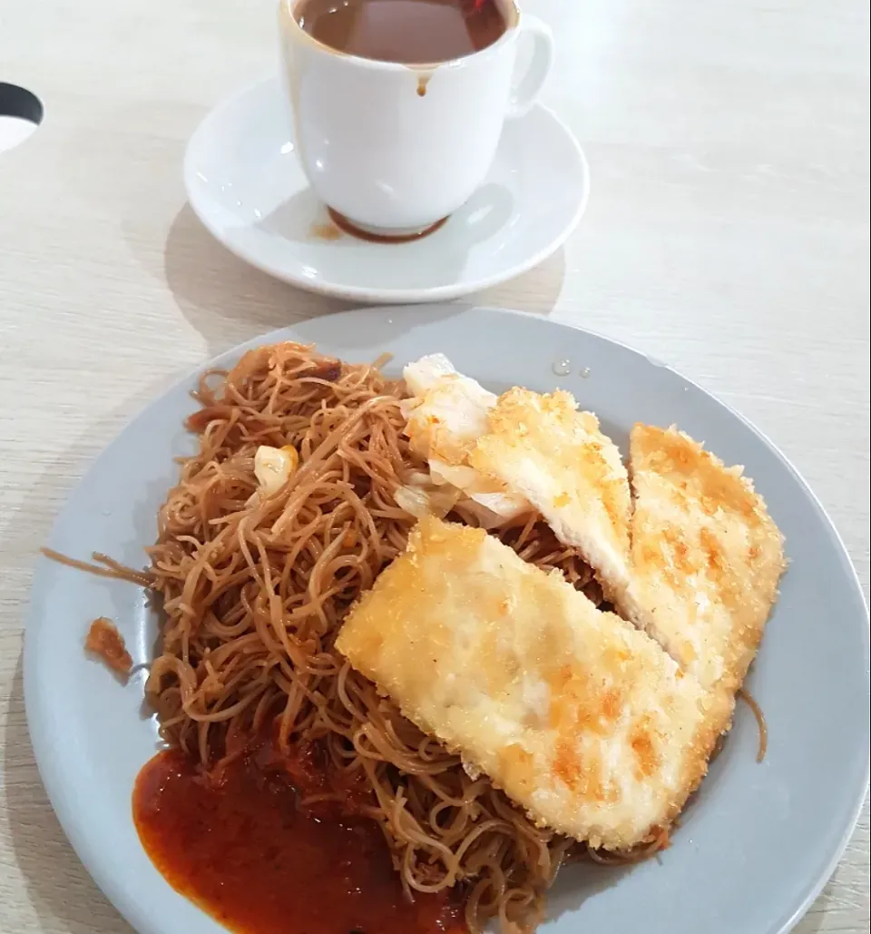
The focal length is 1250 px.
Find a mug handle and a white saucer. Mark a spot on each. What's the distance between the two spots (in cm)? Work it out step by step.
Mug handle: pixel (535, 65), depth ≈ 44.3 cm
White saucer: pixel (361, 270), depth ≈ 43.1 cm
Offset across the image ≈ 9.6 cm
Depth offset = 44.3 - 43.1 = 1.2 cm
Total distance = sqrt(offset across the image^2 + depth offset^2) = sqrt(9.6^2 + 1.2^2) = 9.7 cm
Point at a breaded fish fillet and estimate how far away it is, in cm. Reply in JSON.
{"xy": [535, 685], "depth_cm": 34.2}
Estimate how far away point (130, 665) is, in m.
0.351
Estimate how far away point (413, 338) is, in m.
0.413
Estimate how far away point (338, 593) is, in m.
0.368
